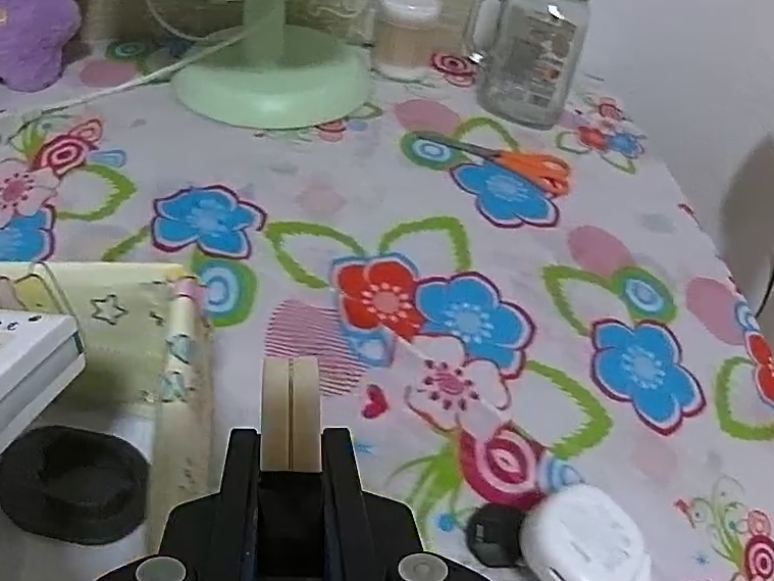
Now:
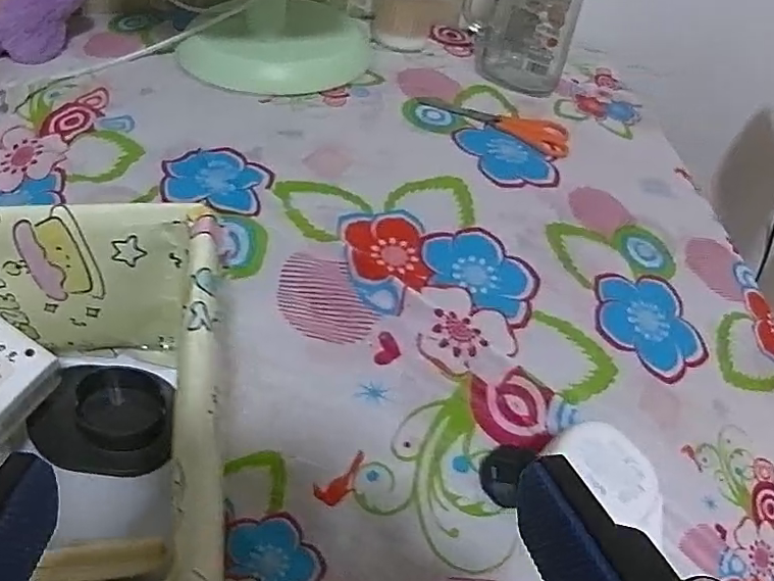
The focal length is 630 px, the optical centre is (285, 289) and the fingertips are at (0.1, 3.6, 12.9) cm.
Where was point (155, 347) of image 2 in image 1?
[137, 401]
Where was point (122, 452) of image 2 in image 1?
[90, 520]
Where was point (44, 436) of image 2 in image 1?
[10, 497]
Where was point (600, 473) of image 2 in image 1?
[584, 540]
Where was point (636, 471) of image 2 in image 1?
[622, 536]
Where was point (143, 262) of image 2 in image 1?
[123, 321]
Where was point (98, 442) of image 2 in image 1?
[64, 510]
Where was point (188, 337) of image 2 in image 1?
[163, 408]
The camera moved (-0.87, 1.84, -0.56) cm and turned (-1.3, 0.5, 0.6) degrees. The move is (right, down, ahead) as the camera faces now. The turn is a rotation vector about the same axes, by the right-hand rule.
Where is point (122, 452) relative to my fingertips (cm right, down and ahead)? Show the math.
Match in image 1: (90, 520)
Lens distortion: too large to triangulate
Depth by eye ≈ 25.3 cm
Right of the camera ≈ -6.9 cm
Down from the camera ≈ 6.9 cm
From the fingertips = (right, down, depth) - fingertips = (-6.9, 6.9, 25.3) - (0.1, 3.6, 12.9) = (-7.0, 3.3, 12.4) cm
Would the fingertips close on that exact spot? no
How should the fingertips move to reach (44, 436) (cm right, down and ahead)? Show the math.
Match in image 1: (10, 497)
Lens distortion: too large to triangulate
Depth by eye ≈ 25.5 cm
Right of the camera ≈ -10.5 cm
Down from the camera ≈ 6.4 cm
From the fingertips = (right, down, depth) - fingertips = (-10.5, 6.4, 25.5) - (0.1, 3.6, 12.9) = (-10.6, 2.8, 12.6) cm
Would the fingertips close on that exact spot? no
